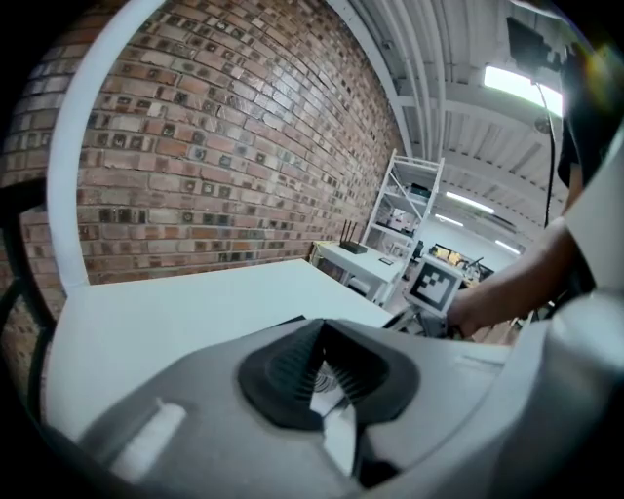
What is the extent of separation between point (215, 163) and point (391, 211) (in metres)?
2.530

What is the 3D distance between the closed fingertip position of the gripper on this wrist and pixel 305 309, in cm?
29.6

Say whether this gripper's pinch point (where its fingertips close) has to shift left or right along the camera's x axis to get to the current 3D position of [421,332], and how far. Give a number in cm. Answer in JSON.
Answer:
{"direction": "right", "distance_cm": 14.4}

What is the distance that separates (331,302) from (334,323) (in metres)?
0.367

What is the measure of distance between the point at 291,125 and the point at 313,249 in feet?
2.668

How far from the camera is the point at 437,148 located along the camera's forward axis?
181.3cm

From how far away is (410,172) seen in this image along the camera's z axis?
155.5cm

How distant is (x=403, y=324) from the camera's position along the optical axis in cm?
18.9

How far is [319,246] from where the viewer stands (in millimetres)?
1080

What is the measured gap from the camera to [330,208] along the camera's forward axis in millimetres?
1098

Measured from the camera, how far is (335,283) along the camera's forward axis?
1.891 feet

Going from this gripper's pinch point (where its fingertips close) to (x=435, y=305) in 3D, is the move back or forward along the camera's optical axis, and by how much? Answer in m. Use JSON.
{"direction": "forward", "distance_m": 0.047}

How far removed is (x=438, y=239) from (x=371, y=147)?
192.31 inches

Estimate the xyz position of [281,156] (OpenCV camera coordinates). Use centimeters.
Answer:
(-16.9, -45.0, 64.5)

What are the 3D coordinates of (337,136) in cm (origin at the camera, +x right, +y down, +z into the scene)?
(15.0, -74.9, 84.7)

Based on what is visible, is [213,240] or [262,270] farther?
[213,240]

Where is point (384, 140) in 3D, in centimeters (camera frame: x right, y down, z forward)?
(75.7, -117.3, 130.9)

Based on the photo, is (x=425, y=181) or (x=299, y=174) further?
(x=425, y=181)

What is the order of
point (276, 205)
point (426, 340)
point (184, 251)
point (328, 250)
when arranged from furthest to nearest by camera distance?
1. point (328, 250)
2. point (276, 205)
3. point (184, 251)
4. point (426, 340)

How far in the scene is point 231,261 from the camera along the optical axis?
2.218ft

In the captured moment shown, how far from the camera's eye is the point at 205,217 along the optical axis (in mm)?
512

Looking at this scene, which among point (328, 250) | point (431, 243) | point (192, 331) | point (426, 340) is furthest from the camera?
point (431, 243)

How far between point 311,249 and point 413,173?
166.7 cm

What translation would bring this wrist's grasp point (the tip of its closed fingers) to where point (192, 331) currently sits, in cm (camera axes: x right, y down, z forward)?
(-23.4, 10.3, 9.0)

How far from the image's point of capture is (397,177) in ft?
6.267

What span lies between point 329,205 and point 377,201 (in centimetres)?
88.9

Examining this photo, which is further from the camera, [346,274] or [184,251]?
[346,274]
